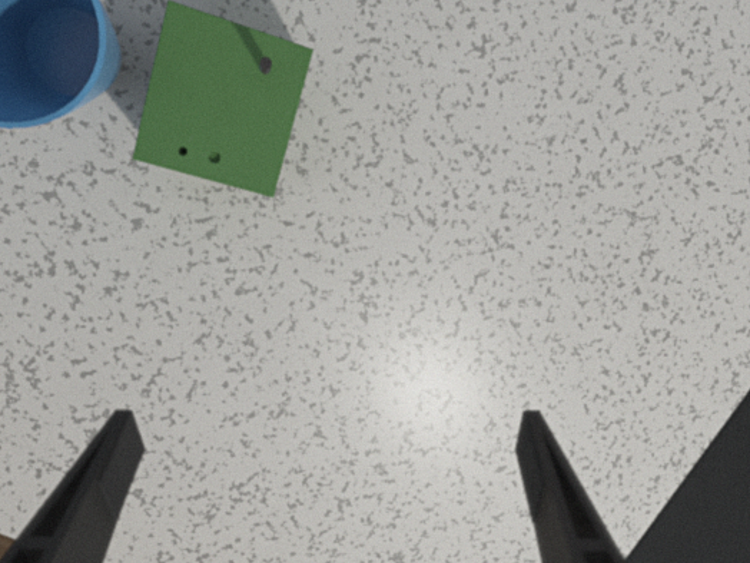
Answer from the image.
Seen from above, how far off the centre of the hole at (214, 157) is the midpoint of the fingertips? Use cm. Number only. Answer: 5.7
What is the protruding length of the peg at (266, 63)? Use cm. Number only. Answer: 2.9
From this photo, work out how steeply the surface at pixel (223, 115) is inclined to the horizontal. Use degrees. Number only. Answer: 0
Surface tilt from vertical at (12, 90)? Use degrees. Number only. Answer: 9
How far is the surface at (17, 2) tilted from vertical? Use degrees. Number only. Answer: 9
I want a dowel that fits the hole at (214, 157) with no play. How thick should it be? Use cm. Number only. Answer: 0.6
